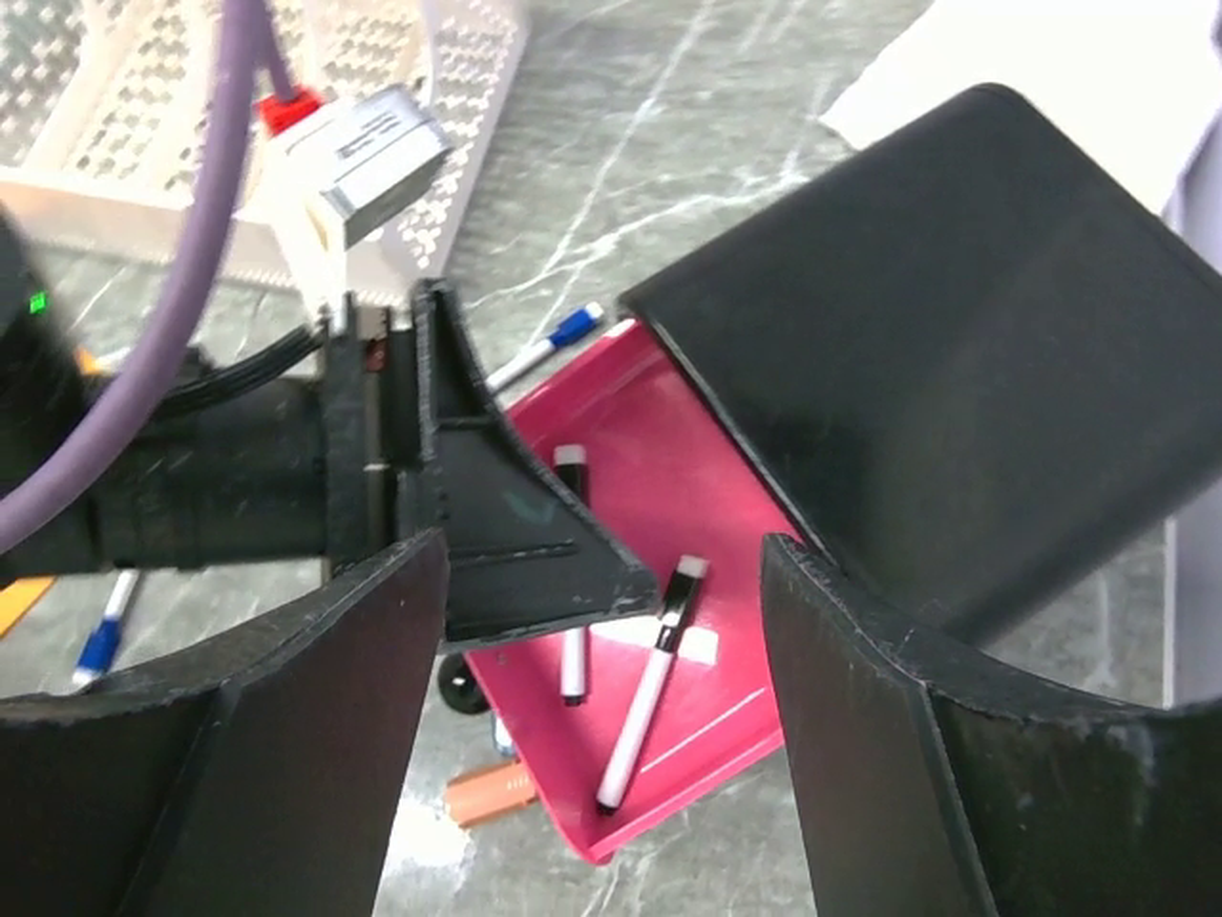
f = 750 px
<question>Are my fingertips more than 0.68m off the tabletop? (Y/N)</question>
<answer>N</answer>
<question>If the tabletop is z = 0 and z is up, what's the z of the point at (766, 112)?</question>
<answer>Around 0.00m</answer>
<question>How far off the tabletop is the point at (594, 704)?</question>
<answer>Around 0.11m</answer>
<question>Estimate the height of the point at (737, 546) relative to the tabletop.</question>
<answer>Around 0.13m</answer>
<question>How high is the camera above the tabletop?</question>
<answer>Around 0.45m</answer>
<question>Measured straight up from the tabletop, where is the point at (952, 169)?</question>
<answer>Around 0.18m</answer>
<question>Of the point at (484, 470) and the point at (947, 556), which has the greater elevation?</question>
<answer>The point at (484, 470)</answer>
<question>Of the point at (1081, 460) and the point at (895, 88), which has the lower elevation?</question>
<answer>The point at (895, 88)</answer>
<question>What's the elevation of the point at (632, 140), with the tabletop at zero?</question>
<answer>Around 0.00m</answer>
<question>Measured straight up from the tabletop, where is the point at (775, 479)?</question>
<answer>Around 0.18m</answer>
